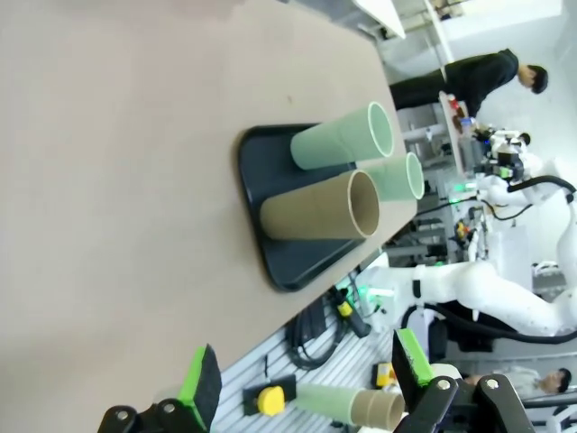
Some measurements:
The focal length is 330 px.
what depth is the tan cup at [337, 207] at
~38.3 centimeters

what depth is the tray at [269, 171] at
~51.2 centimeters

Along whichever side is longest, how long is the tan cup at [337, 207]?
~16.7 centimeters

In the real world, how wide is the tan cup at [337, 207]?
~7.4 centimeters

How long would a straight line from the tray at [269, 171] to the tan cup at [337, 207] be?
~16.7 centimeters

